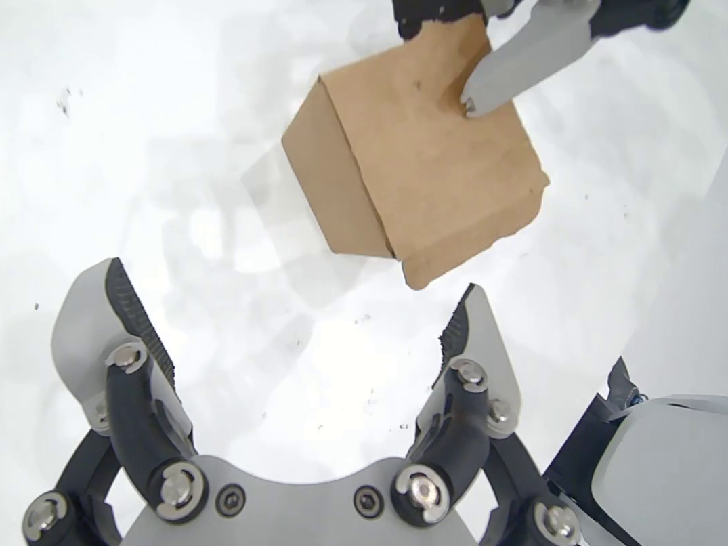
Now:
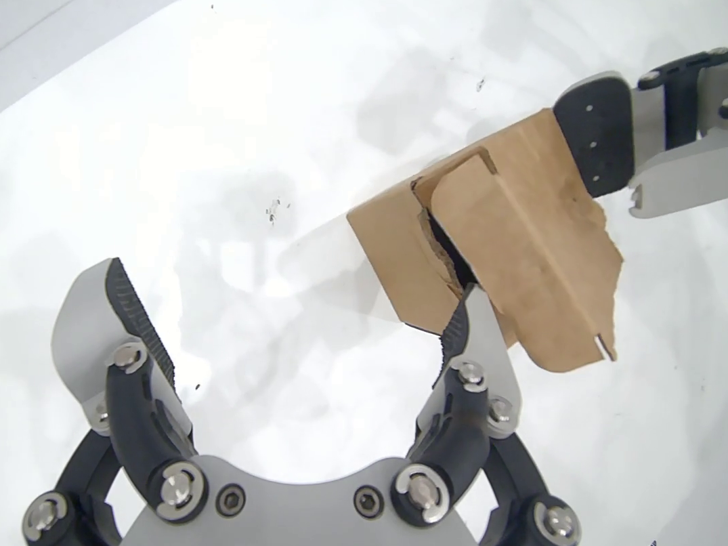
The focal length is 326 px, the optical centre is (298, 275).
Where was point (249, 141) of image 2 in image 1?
[20, 33]
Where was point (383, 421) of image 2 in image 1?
[249, 301]
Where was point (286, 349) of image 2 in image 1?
[120, 247]
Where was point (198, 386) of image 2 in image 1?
[34, 304]
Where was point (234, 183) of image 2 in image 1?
[14, 82]
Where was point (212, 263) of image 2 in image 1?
[12, 173]
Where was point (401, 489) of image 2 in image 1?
on the gripper
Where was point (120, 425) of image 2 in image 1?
on the gripper
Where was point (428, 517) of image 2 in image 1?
on the gripper
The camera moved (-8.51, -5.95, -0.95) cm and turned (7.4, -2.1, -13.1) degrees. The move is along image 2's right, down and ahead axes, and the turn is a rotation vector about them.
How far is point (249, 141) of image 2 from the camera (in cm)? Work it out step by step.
Same point in image 1: (20, 33)
Lens distortion: too large to triangulate
Depth ≈ 19.5 cm
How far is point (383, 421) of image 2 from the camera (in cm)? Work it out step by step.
Same point in image 1: (249, 301)
Lens distortion: small
Without the rotation = (249, 301) rotated by (-7.4, 2.1, 13.1) degrees = (251, 333)
Parallax in x = 251 - 383 = -132 px
Pixels from centre = 251 - 298 = -47 px
Depth = (focal length × move right - pixels from centre × move ahead) / parallax = (326 × (-8.51) - (-47) × (-0.95)) / (-132) = (-2774.26 - 44.65) / (-132) = -2818.91 / (-132) = 21.4 cm
